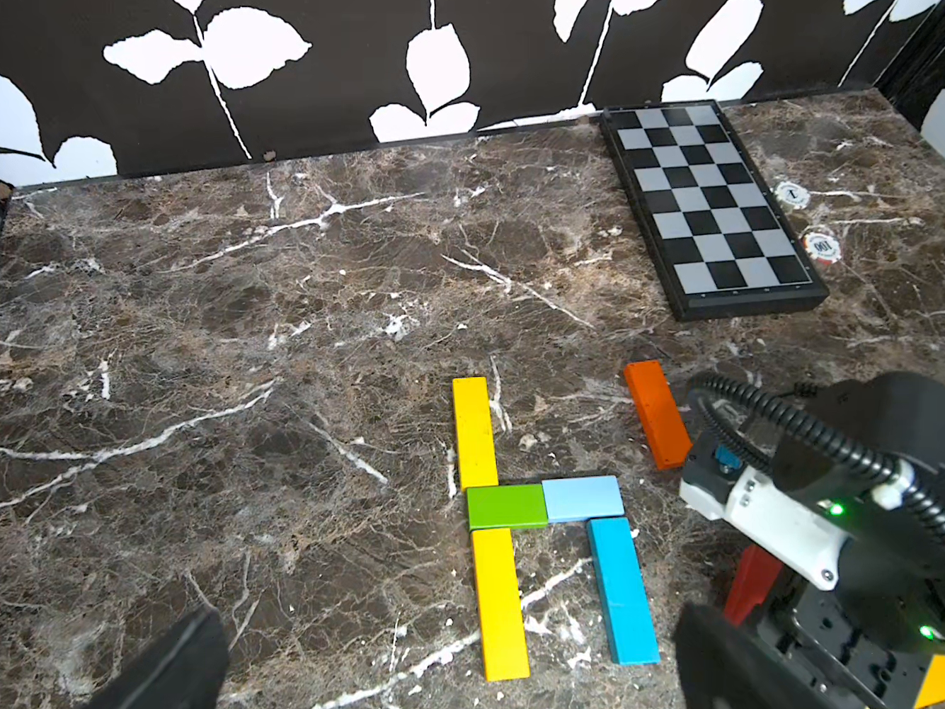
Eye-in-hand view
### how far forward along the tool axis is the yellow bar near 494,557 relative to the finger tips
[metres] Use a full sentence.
Along the gripper's pointing direction, the yellow bar near 494,557 lies ahead of the fingertips by 0.189 m.

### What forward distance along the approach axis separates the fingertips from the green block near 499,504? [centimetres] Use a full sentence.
Measured along the approach axis, the fingertips are short of the green block near 499,504 by 21.9 cm.

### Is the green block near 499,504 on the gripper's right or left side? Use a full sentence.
The green block near 499,504 lies to the gripper's right.

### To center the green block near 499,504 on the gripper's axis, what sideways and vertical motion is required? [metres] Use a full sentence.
To line the gripper up with the green block near 499,504 in its own frame, it should move 0.044 m right and 0.173 m down.

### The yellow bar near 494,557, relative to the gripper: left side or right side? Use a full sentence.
To bring the tool in line with the yellow bar near 494,557, nudge it right.

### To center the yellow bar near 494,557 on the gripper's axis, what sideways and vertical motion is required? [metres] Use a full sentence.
To line the gripper up with the yellow bar near 494,557 in its own frame, it should move 0.038 m right and 0.193 m down.

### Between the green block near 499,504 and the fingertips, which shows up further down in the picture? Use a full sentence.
In the picture, the fingertips appear further down.

